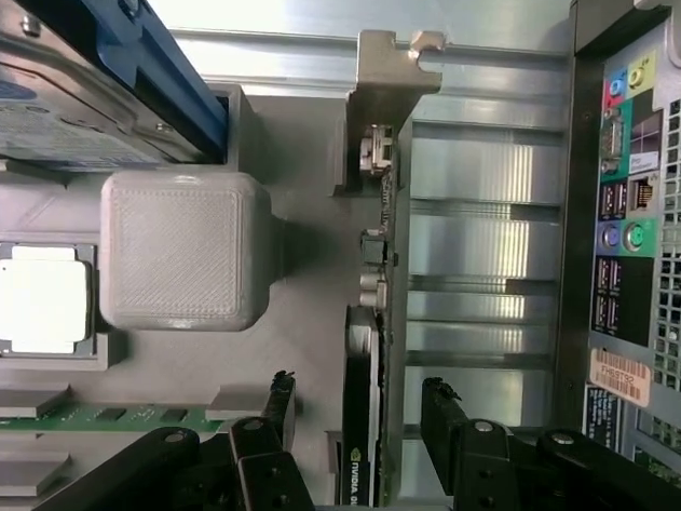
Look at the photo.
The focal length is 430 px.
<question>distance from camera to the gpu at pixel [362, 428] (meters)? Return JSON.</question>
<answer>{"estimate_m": 0.142}</answer>
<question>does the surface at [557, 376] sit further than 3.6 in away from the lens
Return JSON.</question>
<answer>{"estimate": true}</answer>
